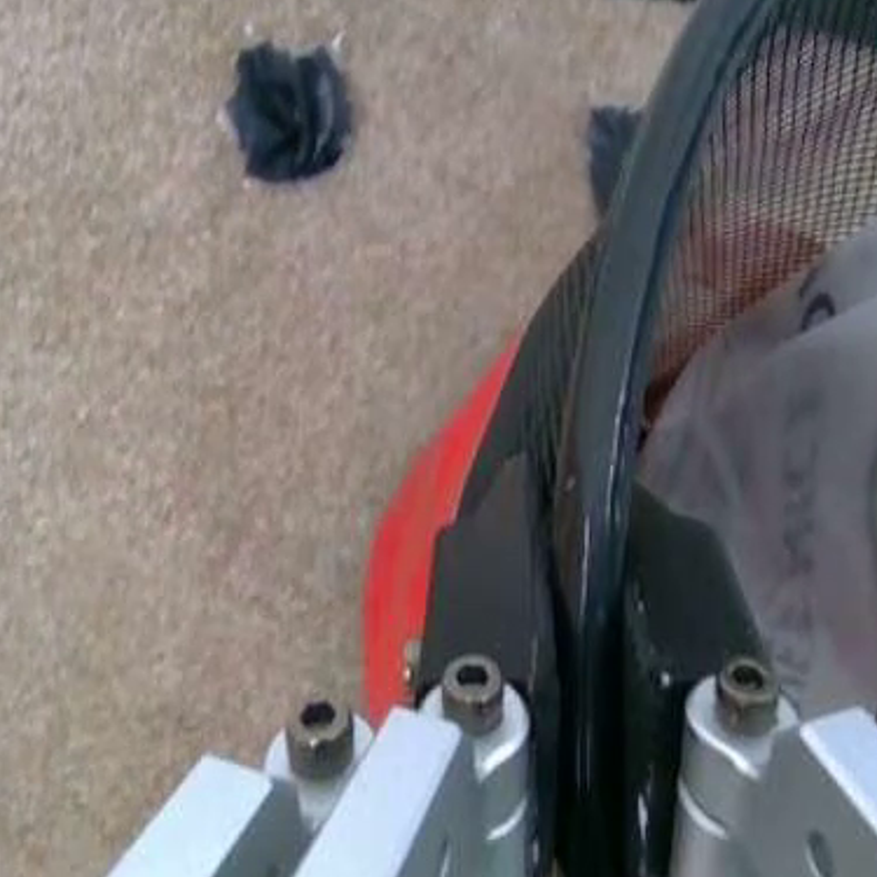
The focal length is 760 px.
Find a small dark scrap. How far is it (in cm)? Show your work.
Pixel: (291, 104)
Edges: (228, 112), (349, 112)
Span in pixels = 349 − 228 = 121 px
Physical span ≈ 5.8 cm
Distance = focal length × physical span ÷ span in pixels = 760 × 5.8 ÷ 121 = 36.4 cm
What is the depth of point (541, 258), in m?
0.406
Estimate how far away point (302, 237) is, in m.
0.365
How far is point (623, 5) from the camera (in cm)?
44.4
